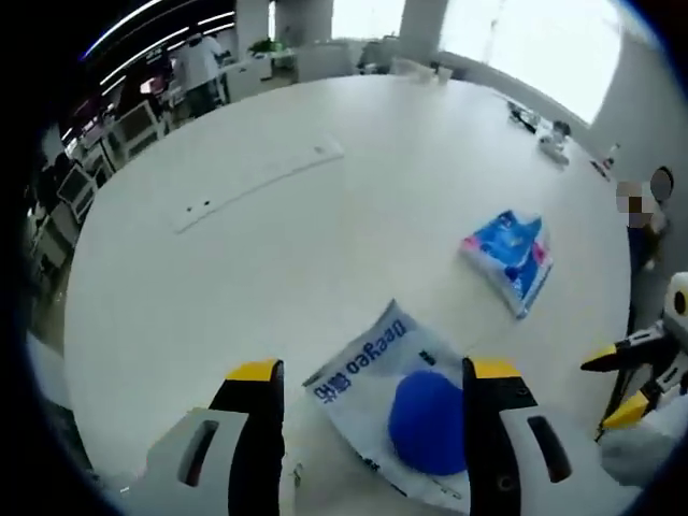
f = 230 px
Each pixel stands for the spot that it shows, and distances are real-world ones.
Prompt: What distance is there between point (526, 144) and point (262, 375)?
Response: 78.1 centimeters.

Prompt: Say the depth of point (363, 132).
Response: 38.6 centimeters.

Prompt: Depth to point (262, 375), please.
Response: 8.6 centimeters.

